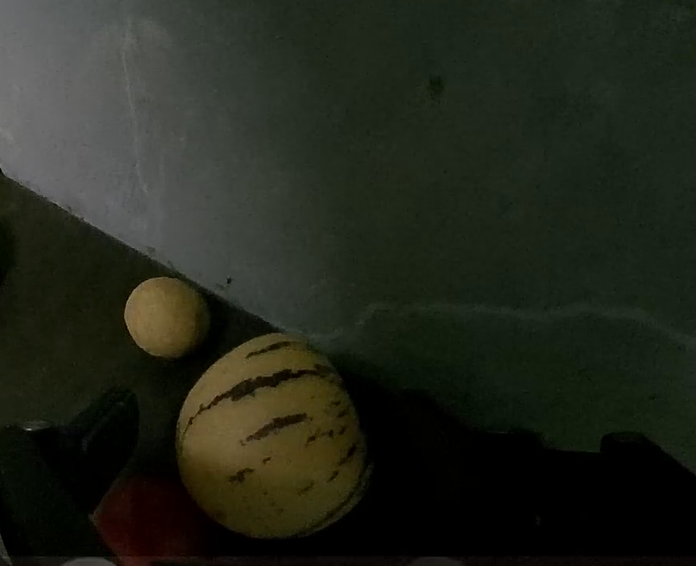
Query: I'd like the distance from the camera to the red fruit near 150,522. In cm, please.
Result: 13.8 centimetres
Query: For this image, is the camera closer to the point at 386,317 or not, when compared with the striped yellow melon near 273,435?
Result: No
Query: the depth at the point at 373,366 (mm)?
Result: 202 millimetres
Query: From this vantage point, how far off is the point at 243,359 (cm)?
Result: 14.4 centimetres
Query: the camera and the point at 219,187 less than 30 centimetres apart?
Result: Yes
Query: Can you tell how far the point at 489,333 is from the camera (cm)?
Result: 15.8 centimetres
